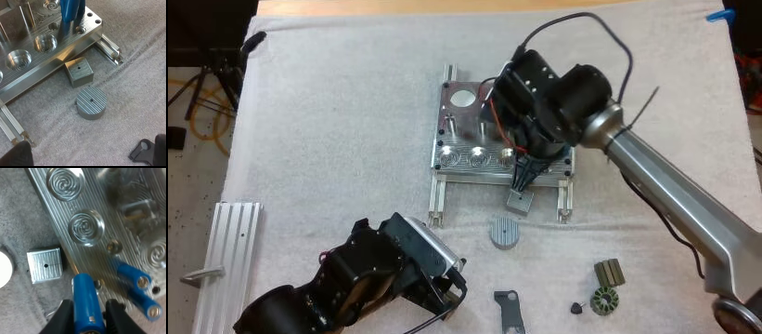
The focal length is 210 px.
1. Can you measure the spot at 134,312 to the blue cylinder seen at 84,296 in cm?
21.6 cm
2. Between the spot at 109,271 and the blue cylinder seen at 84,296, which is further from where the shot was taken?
The spot at 109,271 is further away.
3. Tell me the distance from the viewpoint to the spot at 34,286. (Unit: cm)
It's roughly 28.6 cm from the lens.
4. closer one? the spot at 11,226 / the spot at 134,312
The spot at 11,226 is closer.
